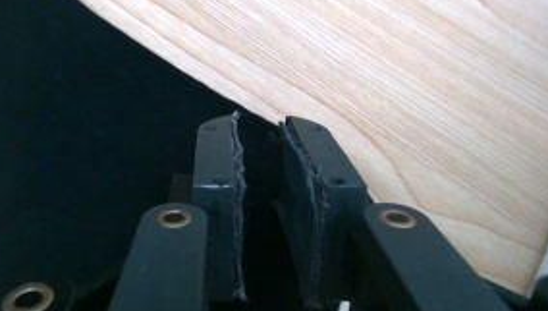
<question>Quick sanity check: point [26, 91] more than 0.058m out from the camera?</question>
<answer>Yes.</answer>
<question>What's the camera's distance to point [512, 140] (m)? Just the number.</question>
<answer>0.161</answer>
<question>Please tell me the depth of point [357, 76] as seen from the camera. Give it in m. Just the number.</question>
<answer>0.162</answer>
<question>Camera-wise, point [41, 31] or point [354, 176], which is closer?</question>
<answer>point [354, 176]</answer>
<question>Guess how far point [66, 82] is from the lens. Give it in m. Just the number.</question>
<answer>0.124</answer>
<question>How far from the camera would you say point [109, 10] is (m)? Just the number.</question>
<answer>0.155</answer>
